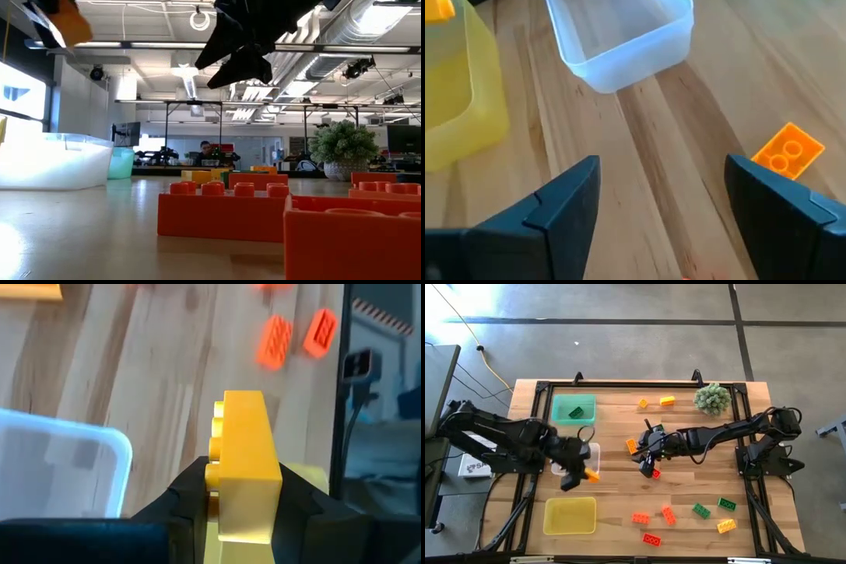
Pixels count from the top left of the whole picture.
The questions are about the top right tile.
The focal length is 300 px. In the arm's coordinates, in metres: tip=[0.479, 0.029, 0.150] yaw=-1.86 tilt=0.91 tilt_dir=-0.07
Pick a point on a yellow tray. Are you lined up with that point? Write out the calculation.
Yellow tray: pixel (429, 106)
Spot straight below the gripper: (701, 230)
Error right in the image ≈ -0.312 m
Error up in the image ≈ 0.150 m
Image right, in the arm's axes = (cos(yaw), sin(yaw)) = (cos(-1.86), sin(-1.86)) = (-0.285, -0.958)
Image up, in the arm's axes = (-sin(yaw), cos(yaw)) = (0.958, -0.285)
Move = error right × image right + error up × image up = -0.312 × (-0.285, -0.958) + 0.150 × (0.958, -0.285) = (0.233, 0.256) m
New position = tip + move = (0.479, 0.029) + (0.233, 0.256) = (0.712, 0.285) m
Length of the move = √(0.233² + 0.256²) = 0.346 m
Lined up (within 0.02 m)? 0.346 ≥ 0.02, so no
